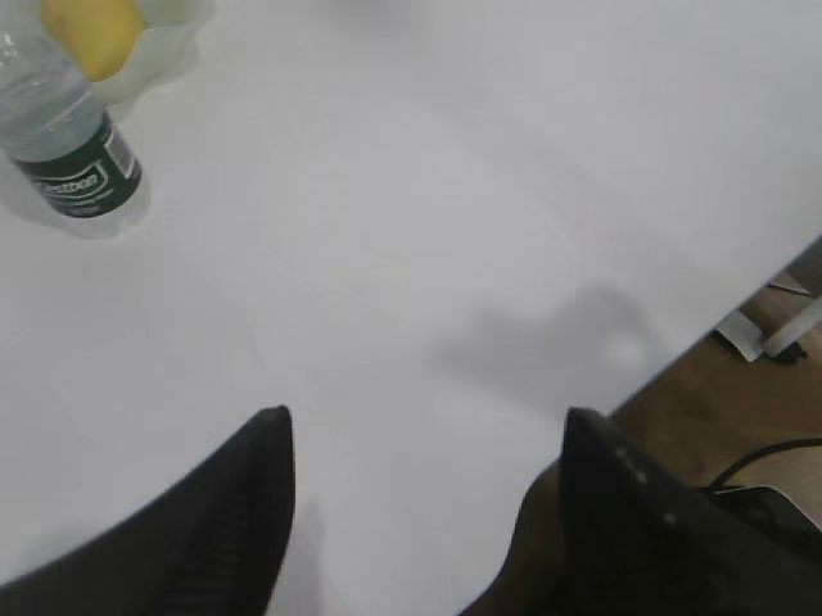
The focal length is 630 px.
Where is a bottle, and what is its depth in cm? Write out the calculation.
Location: (61, 137)
Edge pixels: (12, 158), (101, 103)
Size in the image = sqrt((101 - 12)**2 + (158 - 103)**2) = 105 px
Real size ~ 5.5 cm
Depth = focal length * real size / size in the image = 630 * 5.5 / 105 = 33.0 cm
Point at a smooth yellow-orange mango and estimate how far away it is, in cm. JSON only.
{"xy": [98, 31], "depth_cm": 44.0}
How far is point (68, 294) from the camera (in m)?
0.389
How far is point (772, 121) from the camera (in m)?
0.448
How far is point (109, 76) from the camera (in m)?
0.446
